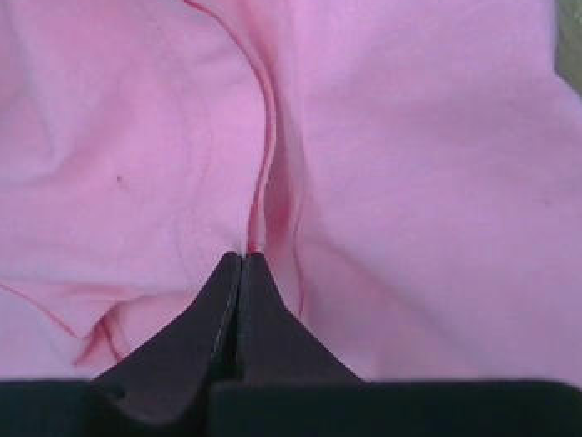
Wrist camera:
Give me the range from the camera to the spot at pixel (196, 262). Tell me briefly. Relative to the camera, the spot at pixel (196, 262) sits at a depth of 180 mm.
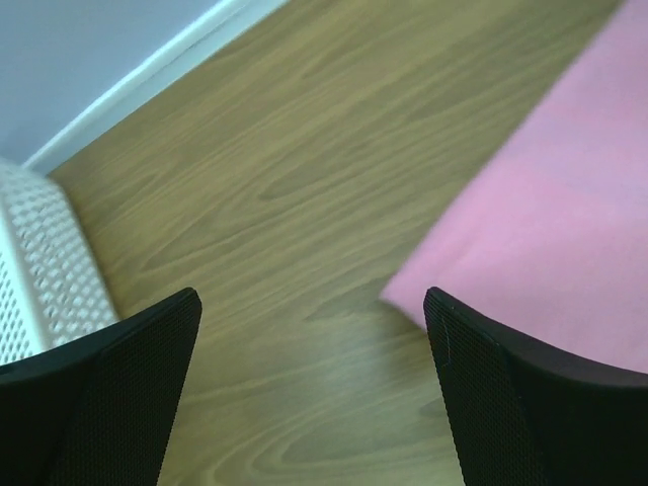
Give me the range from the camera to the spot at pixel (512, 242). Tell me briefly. Relative to the camera, the spot at pixel (512, 242) sits at a depth of 203 mm.
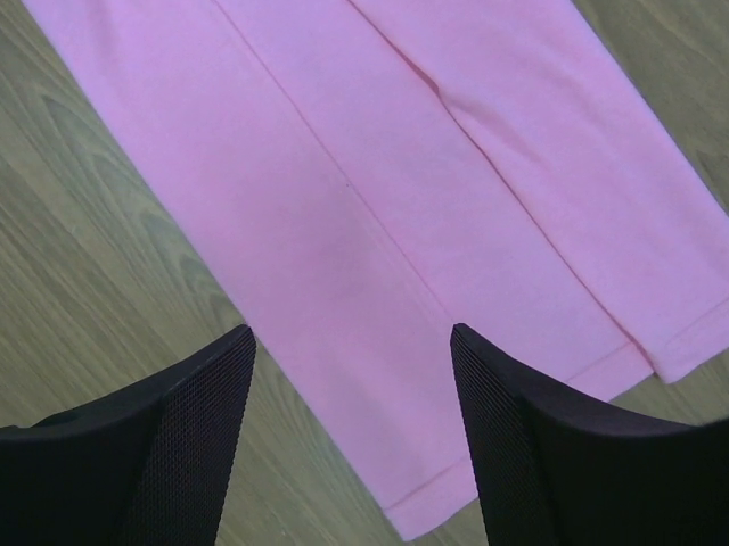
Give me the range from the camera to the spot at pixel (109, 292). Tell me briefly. Relative to the camera, the spot at pixel (109, 292) sits at a depth of 274 mm.
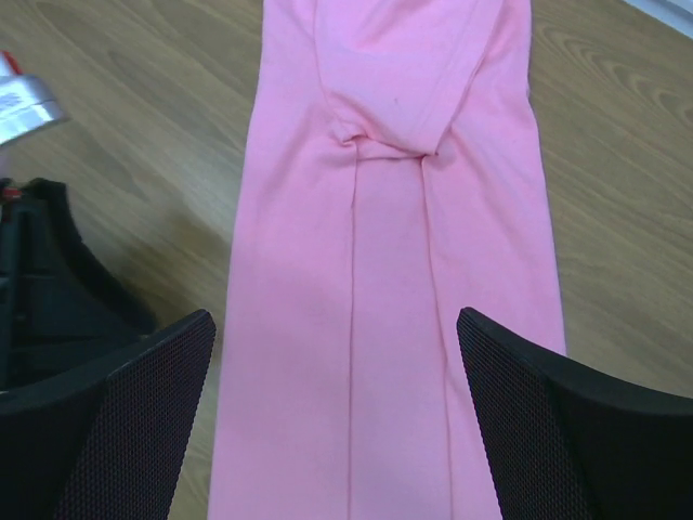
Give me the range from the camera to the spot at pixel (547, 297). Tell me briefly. Relative to the camera, the spot at pixel (547, 297) sits at a depth of 317 mm.
